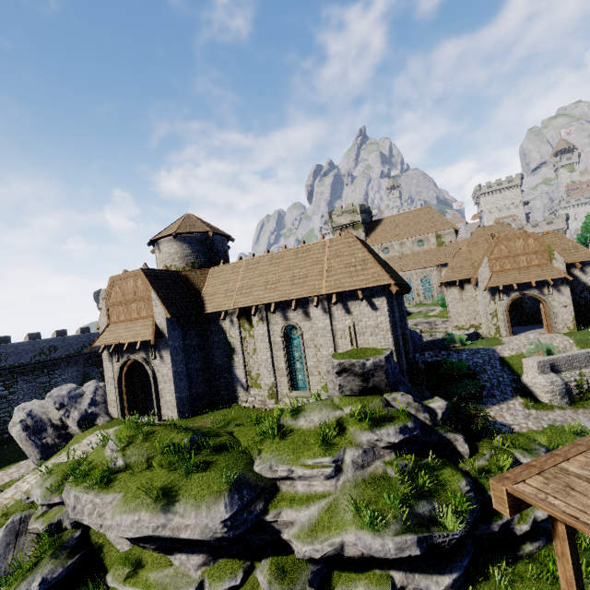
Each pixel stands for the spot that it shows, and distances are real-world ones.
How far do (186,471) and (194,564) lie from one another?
2704 millimetres

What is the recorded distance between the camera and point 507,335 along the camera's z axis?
2702 centimetres

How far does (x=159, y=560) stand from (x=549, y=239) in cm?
3794

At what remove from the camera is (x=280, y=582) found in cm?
829

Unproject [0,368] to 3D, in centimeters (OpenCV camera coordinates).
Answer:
(-3126, 778, 3131)

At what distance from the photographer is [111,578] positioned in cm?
978

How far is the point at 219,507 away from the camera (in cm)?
861

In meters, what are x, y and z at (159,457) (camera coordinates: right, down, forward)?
(-4.86, 5.86, 10.62)

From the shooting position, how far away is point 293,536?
880 centimetres

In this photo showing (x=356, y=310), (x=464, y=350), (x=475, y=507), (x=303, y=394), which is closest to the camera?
(x=475, y=507)

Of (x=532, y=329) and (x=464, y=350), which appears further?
(x=532, y=329)

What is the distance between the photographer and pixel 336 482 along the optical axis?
30.7 ft

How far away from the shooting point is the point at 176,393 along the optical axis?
16812 millimetres

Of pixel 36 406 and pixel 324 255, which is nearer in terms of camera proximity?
pixel 324 255

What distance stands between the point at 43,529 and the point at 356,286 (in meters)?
15.3

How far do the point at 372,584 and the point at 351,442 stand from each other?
148 inches

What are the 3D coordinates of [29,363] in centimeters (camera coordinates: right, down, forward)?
(-3017, 779, 3347)

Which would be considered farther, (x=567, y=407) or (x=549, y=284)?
(x=549, y=284)

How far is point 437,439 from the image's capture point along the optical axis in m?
11.4

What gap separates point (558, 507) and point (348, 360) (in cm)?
716

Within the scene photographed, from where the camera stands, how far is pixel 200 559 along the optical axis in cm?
925

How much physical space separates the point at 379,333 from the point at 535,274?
20.6m

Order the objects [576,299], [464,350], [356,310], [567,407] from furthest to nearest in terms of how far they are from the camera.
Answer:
[576,299]
[464,350]
[567,407]
[356,310]
